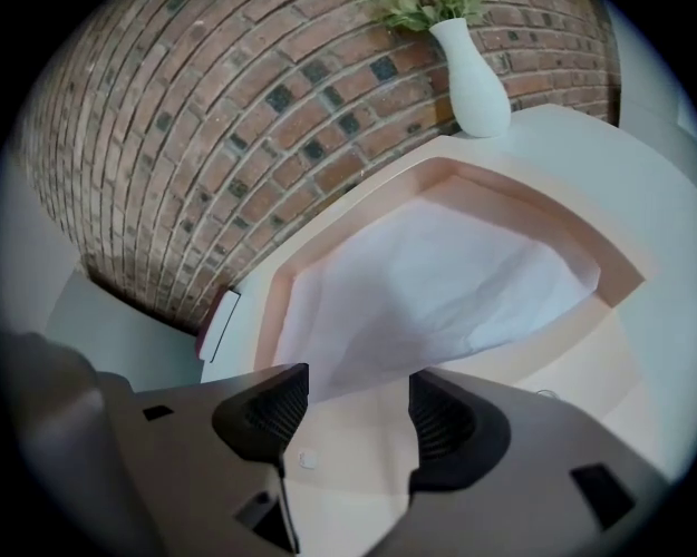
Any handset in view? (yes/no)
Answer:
no
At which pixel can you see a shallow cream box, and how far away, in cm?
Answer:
(360, 207), 21.2 cm
